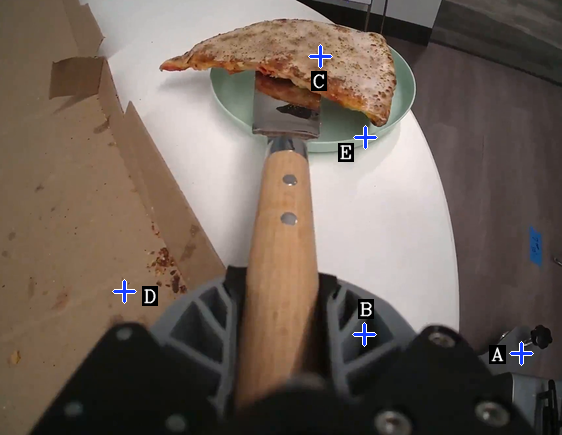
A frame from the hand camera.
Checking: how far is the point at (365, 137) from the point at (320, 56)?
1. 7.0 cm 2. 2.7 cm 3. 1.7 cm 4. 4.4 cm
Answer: 1.
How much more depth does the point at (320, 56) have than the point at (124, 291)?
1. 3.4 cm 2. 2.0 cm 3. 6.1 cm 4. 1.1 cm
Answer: 1.
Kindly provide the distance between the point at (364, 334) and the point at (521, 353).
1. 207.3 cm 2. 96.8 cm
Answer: 2.
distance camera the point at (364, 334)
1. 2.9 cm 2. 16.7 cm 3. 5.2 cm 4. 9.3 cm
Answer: 4.
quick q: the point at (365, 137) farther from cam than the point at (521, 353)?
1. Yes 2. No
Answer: 2.
